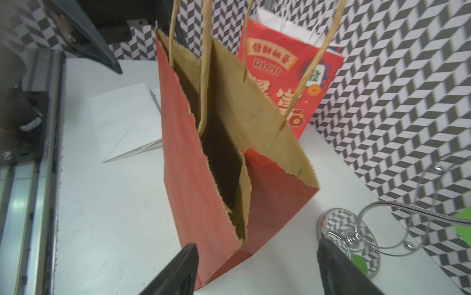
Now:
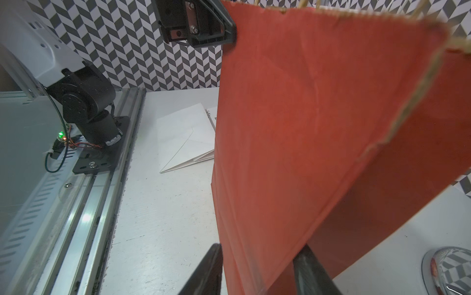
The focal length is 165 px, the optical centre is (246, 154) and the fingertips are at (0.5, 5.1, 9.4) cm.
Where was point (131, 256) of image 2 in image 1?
[82, 245]
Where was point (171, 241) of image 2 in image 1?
[124, 227]
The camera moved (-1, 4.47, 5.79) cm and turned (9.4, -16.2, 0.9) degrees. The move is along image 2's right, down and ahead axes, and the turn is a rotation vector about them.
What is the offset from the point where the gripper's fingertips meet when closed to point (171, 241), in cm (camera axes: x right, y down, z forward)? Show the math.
In image 1: (124, 227)
Lens distortion: small
Corrected for the turn = (124, 227) rotated by (-9.4, 16.2, -0.9) degrees = (180, 249)
Disparity in x = 180 - 171 = 9 px, too small to triangulate
Depth by eye ≈ 25.7 cm
Right of the camera ≈ -11.9 cm
Down from the camera ≈ 12.8 cm
From the fingertips = (right, down, depth) - fingertips = (-11.9, 12.8, 25.7) - (0.5, 5.1, 9.4) = (-12.4, 7.7, 16.3) cm
Between the fingers? no
